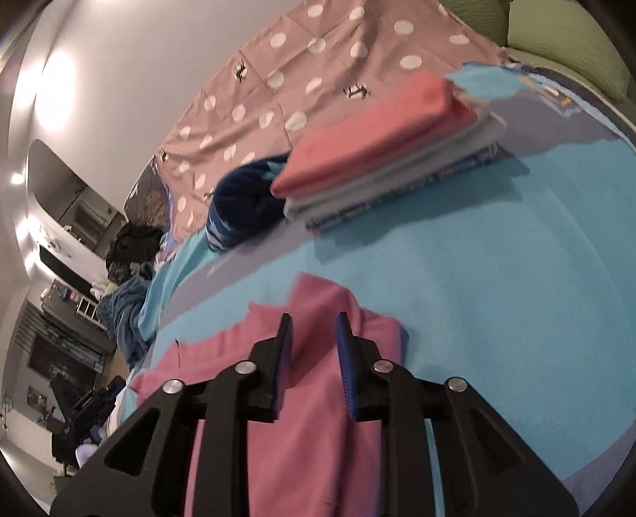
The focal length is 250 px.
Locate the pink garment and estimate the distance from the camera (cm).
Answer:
[318,398], 12.9 cm

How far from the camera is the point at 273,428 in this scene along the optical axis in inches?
5.28

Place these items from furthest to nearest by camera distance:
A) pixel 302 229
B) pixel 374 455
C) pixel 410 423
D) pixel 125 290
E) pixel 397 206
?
pixel 125 290, pixel 302 229, pixel 397 206, pixel 374 455, pixel 410 423

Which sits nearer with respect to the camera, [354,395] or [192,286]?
[354,395]

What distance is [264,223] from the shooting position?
1.102 ft

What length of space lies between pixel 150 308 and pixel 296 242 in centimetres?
84.9

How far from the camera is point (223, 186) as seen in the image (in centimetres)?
31.5

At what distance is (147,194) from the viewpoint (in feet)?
3.706

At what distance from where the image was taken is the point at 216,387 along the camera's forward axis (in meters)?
0.066

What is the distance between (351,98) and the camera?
58.1cm

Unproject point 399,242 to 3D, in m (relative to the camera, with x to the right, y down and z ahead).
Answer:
(0.066, -0.012, 0.190)

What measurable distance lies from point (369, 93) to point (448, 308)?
631mm

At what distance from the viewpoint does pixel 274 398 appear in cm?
6.8

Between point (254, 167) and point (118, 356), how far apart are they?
14.127 ft

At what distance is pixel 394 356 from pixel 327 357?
4.1 cm

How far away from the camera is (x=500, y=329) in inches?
4.33

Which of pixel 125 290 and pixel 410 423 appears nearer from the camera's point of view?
pixel 410 423

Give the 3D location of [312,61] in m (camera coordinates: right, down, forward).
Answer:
(-0.018, -0.691, 0.663)
